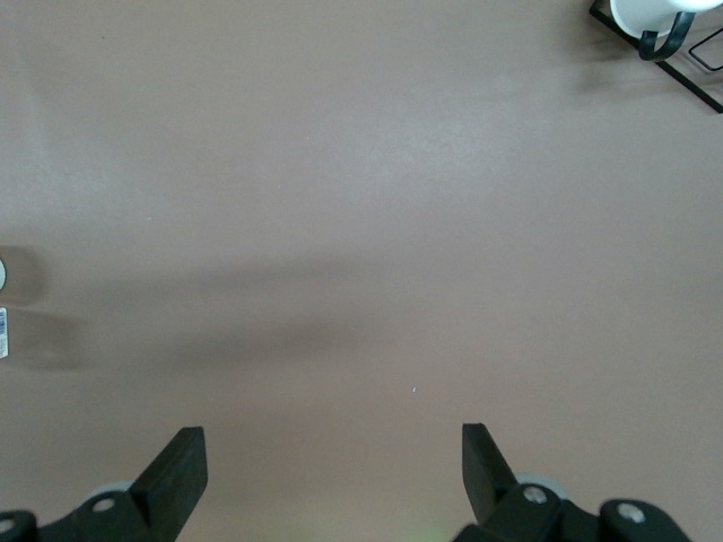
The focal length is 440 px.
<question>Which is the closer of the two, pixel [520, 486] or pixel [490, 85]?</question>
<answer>Between pixel [520, 486] and pixel [490, 85], the one closer to the camera is pixel [520, 486].</answer>
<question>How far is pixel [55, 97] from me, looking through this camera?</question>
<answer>The camera's distance to pixel [55, 97] comes out to 56.5 centimeters.</answer>
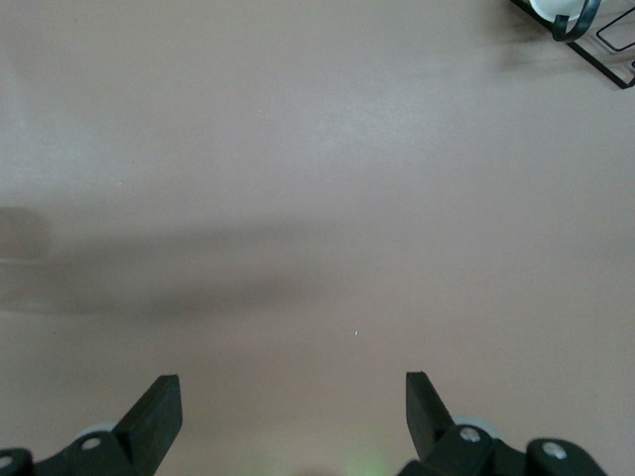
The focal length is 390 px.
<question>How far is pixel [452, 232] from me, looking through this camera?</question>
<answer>The camera's distance to pixel [452, 232] comes out to 60.4 centimeters.</answer>
